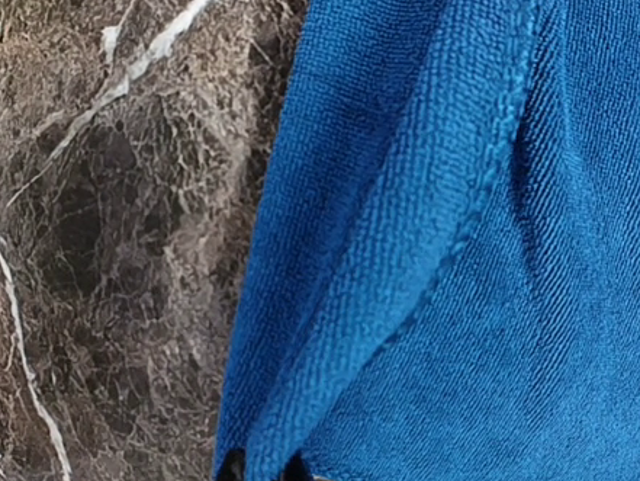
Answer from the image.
Find the distance between the towel at 526,215 and the camera. Answer in millimeters. Number only. Answer: 118
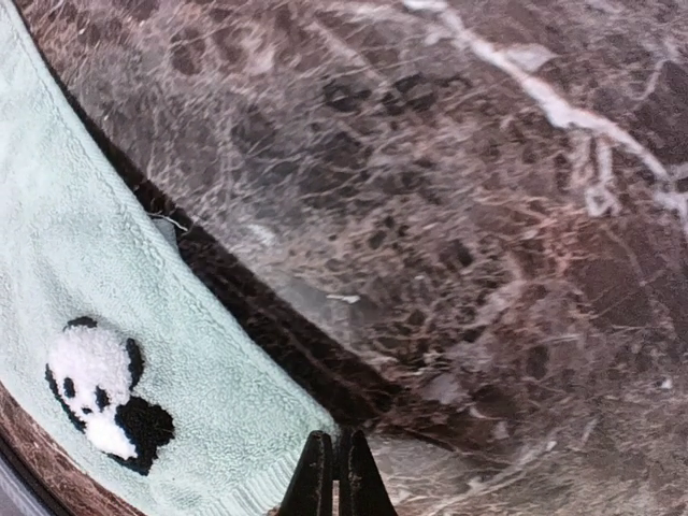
Find the distance between the towel at 130,291 and the camera. Answer in millimeters. Number only. Answer: 115
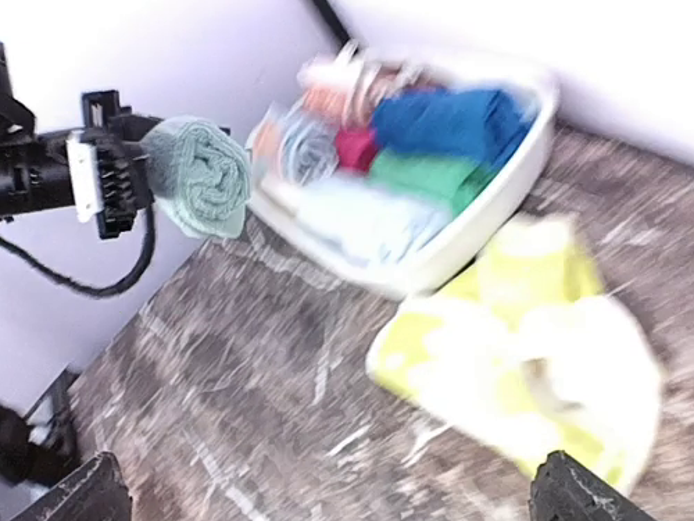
Find the distance between the rolled mint-green towel at 197,175 and the camera. Answer in millimeters. Number only. Answer: 263
